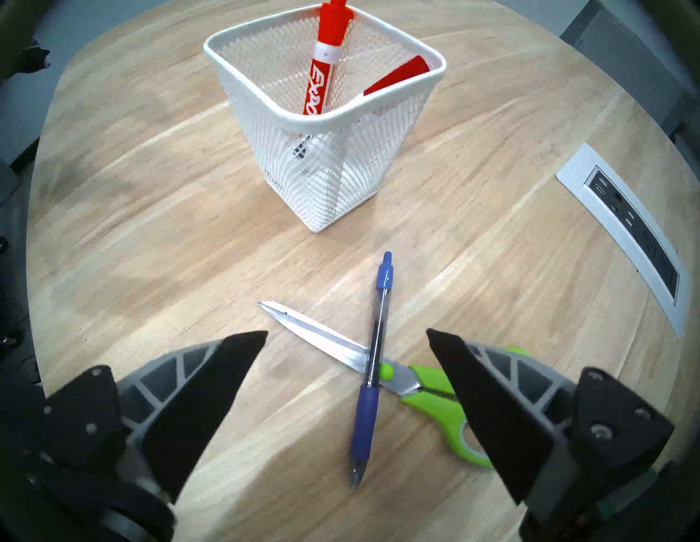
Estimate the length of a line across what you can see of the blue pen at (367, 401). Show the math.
Actual size: about 14.3 cm
Edge pixels: (355, 488), (389, 251)
Size in the image = sqrt((389 - 355)^2 + (488 - 251)^2) = 239 px
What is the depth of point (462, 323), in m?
0.181
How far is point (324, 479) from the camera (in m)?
0.137
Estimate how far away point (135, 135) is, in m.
0.229
